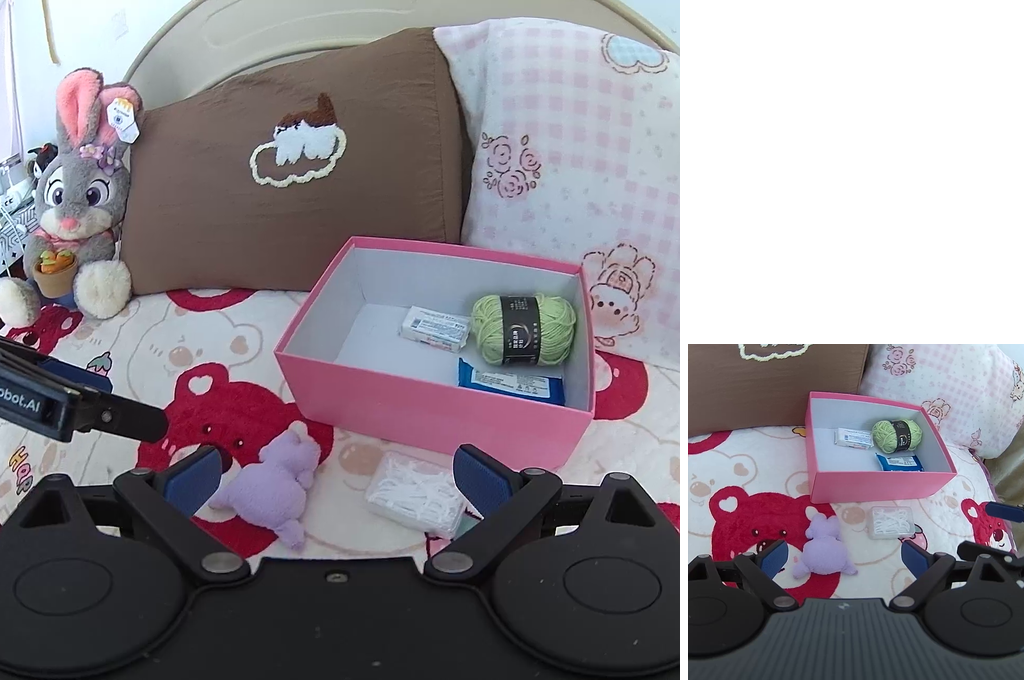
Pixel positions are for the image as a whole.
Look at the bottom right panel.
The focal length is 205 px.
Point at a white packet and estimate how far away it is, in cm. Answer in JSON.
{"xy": [854, 437], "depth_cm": 45.4}
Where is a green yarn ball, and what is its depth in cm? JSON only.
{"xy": [896, 435], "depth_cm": 43.5}
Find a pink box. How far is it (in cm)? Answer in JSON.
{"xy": [876, 488], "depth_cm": 36.1}
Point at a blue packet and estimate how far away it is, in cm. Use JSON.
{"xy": [900, 462], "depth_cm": 45.5}
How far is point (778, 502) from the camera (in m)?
0.367
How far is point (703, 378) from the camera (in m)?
0.288
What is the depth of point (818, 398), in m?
0.391
